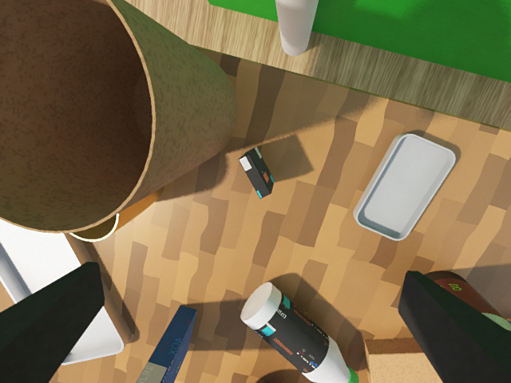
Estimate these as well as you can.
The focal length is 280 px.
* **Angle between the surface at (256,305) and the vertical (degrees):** 0
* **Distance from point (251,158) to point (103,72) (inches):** 5.7
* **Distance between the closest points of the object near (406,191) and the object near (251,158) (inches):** 3.6
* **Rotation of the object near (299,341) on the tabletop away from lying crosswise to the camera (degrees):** 44
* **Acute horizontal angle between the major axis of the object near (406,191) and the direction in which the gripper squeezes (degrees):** 69
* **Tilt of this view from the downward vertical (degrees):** 17
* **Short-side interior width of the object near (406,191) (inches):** 2.1
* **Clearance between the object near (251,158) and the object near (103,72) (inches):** 0.8
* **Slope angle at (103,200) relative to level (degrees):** 90
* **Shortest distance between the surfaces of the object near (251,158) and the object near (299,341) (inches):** 4.4
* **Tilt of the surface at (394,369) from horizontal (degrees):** 0
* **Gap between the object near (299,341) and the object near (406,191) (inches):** 4.5
